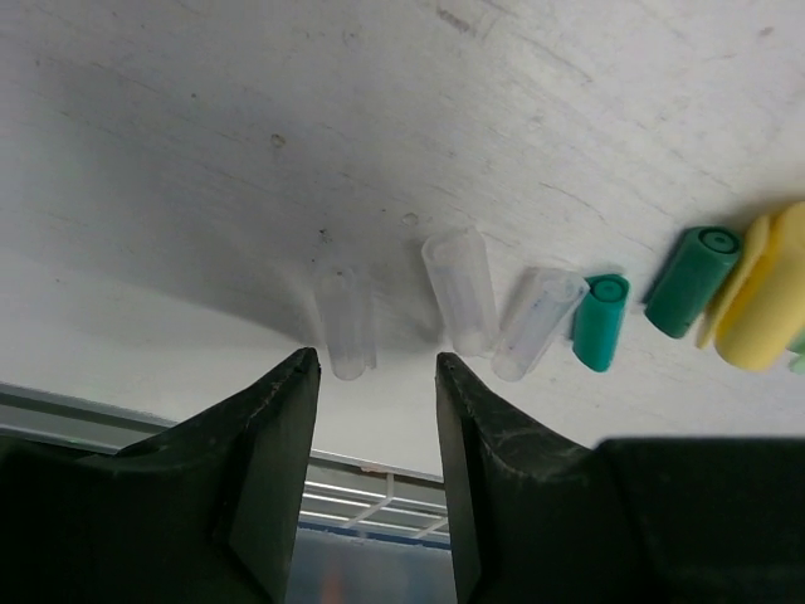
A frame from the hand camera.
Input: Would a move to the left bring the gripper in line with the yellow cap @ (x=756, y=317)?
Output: No
